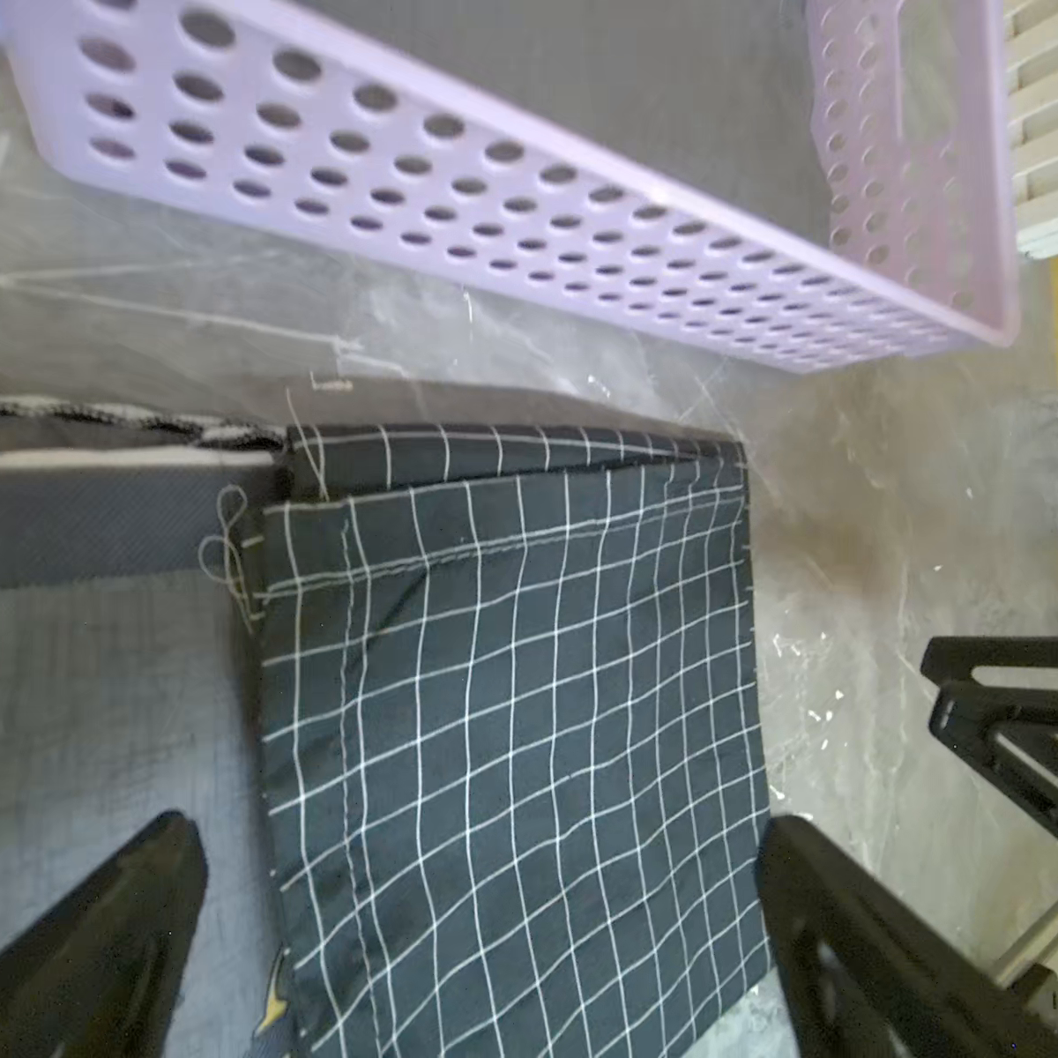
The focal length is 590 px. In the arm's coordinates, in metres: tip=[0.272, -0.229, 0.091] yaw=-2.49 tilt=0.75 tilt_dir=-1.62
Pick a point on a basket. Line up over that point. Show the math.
Basket: pixel (582, 197)
Going straight down, the gripper lands at: (340, 743)
Offset right in the picture ≈ 0.043 m
Offset up in the picture ≈ 0.126 m
Picture right, in the arm's axes = (cos(yaw), sin(yaw)) = (cos(-2.49), sin(-2.49)) = (-0.795, -0.606)
Picture up, in the arm's axes = (-sin(yaw), cos(yaw)) = (0.606, -0.795)
Move = offset right × picture right + offset up × picture up = 0.043 × (-0.795, -0.606) + 0.126 × (0.606, -0.795) = (0.042, -0.126) m
New position = tip + move = (0.272, -0.229) + (0.042, -0.126) = (0.314, -0.355) m
Distance to move = √(0.042² + (-0.126)²) = 0.133 m
Lined up before the move (within 0.02 m)? 0.133 ≥ 0.02, so no
